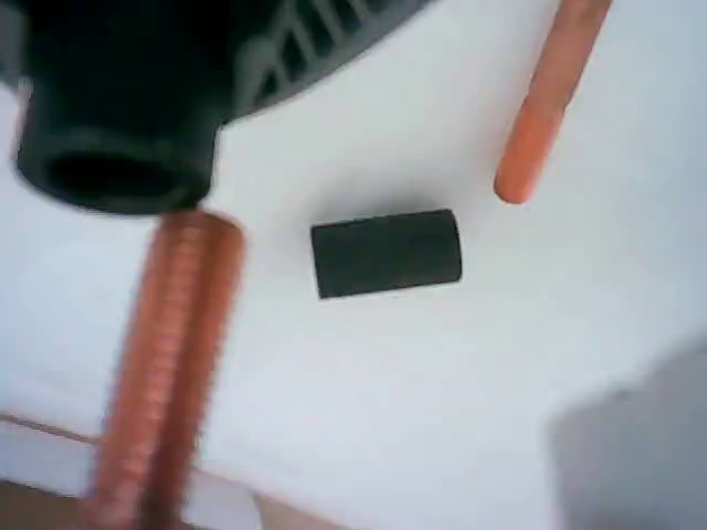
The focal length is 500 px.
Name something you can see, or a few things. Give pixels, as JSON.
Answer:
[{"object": "black sleeve", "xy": [111, 144]}]

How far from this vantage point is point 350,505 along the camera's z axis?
0.604ft
